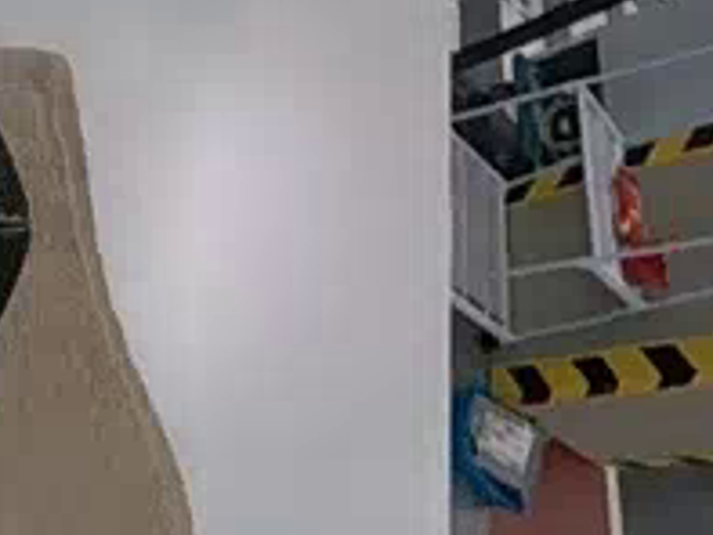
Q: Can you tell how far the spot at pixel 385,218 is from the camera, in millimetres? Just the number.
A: 504
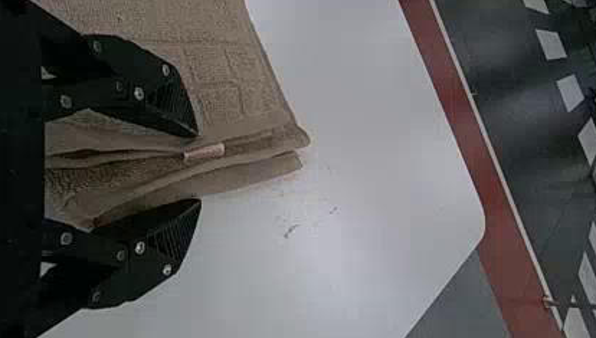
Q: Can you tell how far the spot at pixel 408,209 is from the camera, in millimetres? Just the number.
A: 338
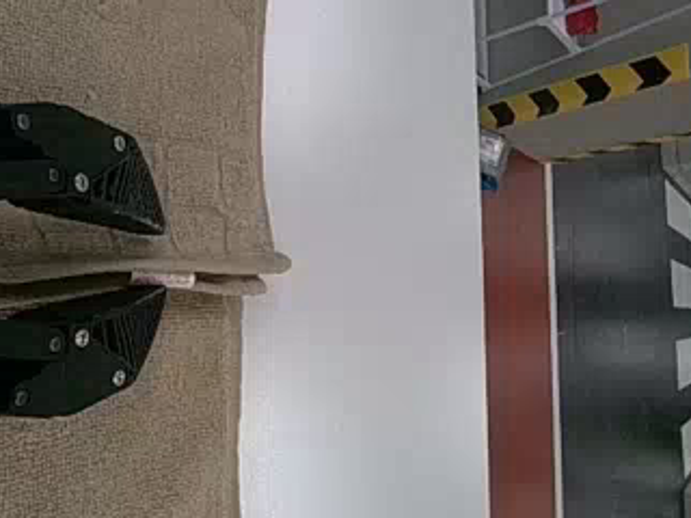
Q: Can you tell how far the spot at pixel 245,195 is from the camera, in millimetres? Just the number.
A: 249
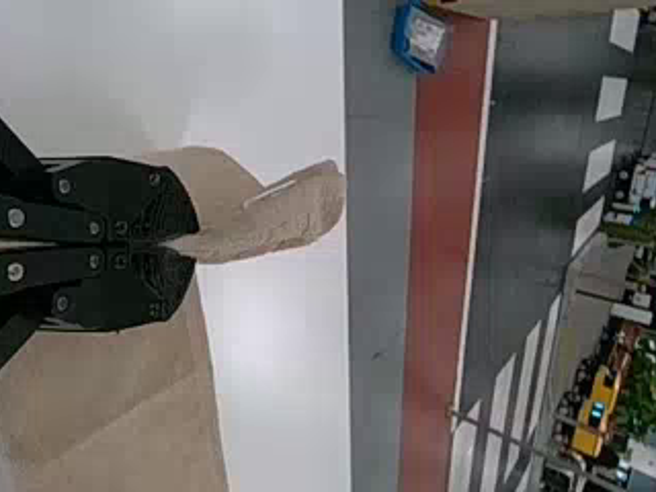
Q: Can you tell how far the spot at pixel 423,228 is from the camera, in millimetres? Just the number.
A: 2587
